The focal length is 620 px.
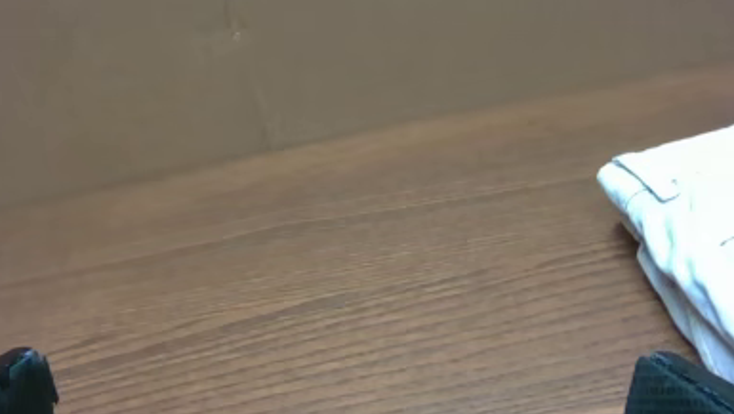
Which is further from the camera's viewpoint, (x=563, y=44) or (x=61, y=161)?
(x=61, y=161)

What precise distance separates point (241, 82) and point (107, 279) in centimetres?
22.4

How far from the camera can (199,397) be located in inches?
14.26

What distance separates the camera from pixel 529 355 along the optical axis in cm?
34.0

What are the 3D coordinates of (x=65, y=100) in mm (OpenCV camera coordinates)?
(-300, -106, 595)

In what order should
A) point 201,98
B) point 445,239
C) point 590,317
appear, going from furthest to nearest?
1. point 201,98
2. point 445,239
3. point 590,317

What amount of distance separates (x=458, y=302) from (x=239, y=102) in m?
0.328

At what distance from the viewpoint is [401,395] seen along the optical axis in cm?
33.5

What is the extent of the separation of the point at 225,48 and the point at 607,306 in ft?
1.321

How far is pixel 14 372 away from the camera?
3.34 inches

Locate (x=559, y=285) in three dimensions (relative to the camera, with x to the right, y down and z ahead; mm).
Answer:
(115, 46, 381)

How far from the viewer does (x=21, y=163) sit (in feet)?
2.070

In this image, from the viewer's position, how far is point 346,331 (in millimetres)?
385

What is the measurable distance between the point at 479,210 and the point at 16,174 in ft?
1.601

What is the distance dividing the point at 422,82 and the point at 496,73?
0.238 feet

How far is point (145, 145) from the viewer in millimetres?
626

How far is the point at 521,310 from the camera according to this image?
370mm

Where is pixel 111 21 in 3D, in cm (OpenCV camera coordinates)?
(-23.9, -17.3, 55.6)

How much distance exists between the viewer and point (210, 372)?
0.377 m

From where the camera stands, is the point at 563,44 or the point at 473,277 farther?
the point at 563,44

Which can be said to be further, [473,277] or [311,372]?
[473,277]

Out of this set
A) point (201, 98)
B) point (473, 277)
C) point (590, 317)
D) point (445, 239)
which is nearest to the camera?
point (590, 317)

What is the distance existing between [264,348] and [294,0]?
1.059 ft
